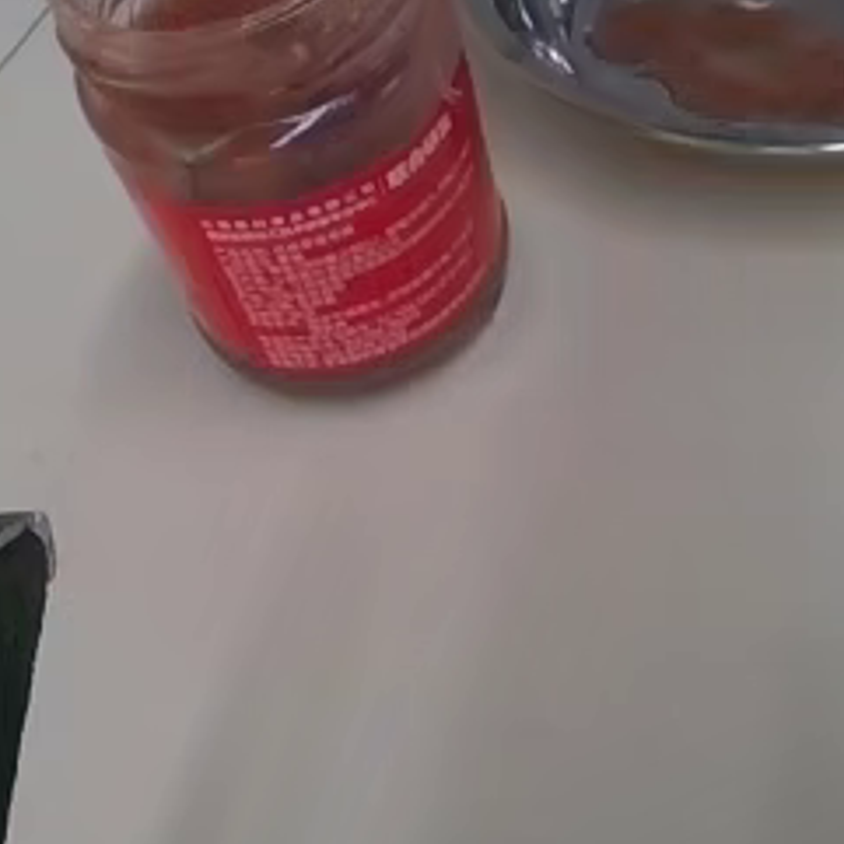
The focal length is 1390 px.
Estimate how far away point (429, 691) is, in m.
0.20
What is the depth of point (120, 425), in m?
0.25
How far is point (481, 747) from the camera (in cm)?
19.7
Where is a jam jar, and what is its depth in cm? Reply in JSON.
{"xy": [295, 145], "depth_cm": 19.4}
